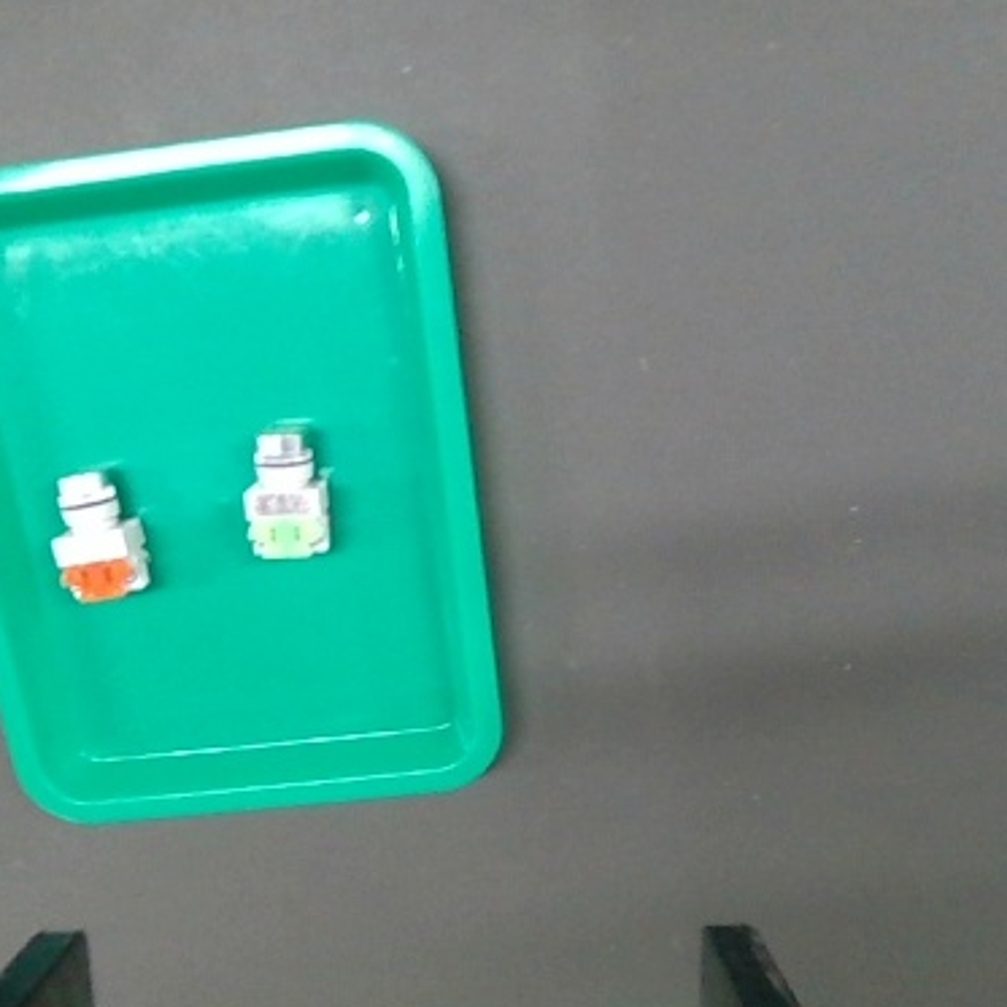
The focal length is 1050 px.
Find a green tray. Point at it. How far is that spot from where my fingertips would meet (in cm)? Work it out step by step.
Where the fingertips would meet: at (401, 998), depth ≈ 16.4 cm
Green tray: at (120, 314), depth ≈ 51.7 cm
Ahead = object depth − fingertip depth = 51.7 − 16.4 = 35.3 cm
Right of the fingertips ≈ -16.2 cm
Down from the fingertips ≈ -20.5 cm
Straight-line distance = √(ahead² + right² + down²) = √(35.3² + (-16.2)² + (-20.5)²) = 43.9 cm
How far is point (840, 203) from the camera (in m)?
0.494
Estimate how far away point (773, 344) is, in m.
0.513
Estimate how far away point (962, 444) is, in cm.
52.5
